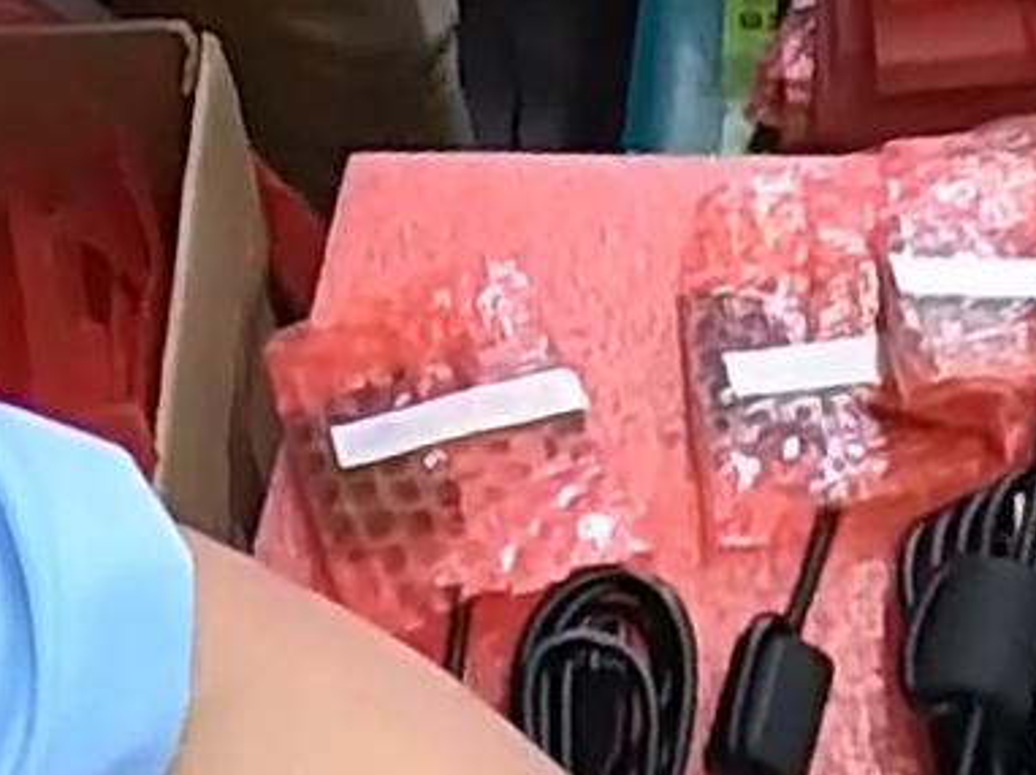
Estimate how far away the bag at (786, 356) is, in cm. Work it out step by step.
Opposite edges: (774, 162), (794, 537)
Real size ≈ 8.7 cm
Apparent size = √((794 - 774)² + (537 - 162)²) = 376 px
Focal length ≈ 1850 px
Depth = focal length · real size / apparent size = 1850 · 8.7 / 376 = 42.8 cm
